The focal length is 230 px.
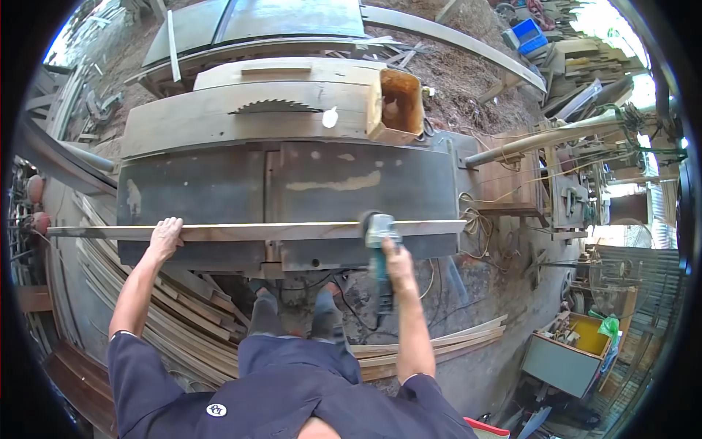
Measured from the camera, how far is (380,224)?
549 mm

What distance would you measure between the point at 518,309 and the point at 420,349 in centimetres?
234.9

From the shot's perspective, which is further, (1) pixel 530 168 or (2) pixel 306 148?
(1) pixel 530 168

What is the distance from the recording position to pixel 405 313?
17.94 inches

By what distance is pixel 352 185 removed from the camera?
640 millimetres

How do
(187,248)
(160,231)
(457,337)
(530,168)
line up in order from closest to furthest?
1. (160,231)
2. (187,248)
3. (530,168)
4. (457,337)

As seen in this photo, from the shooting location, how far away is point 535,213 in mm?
1347

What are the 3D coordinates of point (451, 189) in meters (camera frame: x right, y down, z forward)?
(0.349, -0.099, 0.733)

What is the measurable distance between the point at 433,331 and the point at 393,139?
5.264 ft

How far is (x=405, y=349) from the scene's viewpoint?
42.3 cm

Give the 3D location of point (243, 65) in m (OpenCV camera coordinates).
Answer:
(-0.338, -0.476, 0.521)

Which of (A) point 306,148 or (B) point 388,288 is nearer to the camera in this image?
(B) point 388,288

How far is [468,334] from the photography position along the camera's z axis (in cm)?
164.0

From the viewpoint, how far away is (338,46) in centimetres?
84.9

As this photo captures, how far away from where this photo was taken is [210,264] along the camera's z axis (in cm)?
58.6

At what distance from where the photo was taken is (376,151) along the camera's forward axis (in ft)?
2.189

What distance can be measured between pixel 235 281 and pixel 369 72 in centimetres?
147.5

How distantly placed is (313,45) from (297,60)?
387 millimetres

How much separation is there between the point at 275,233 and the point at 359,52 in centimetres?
88.6

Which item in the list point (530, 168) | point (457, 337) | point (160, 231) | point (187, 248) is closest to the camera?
point (160, 231)

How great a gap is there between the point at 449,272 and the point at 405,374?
138.3cm

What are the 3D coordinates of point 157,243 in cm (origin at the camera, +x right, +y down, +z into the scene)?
(-47.5, 6.3, 39.2)

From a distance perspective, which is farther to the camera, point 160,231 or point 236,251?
point 236,251
